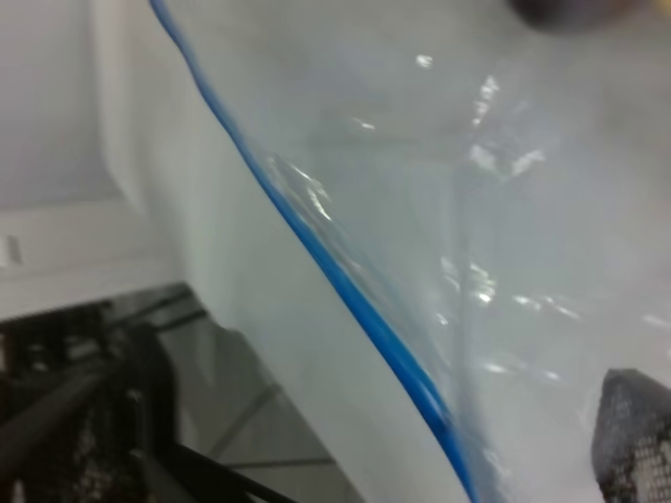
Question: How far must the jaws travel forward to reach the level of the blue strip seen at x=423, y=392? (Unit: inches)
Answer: 5.9 inches.

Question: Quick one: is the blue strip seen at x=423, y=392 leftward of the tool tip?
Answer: No.

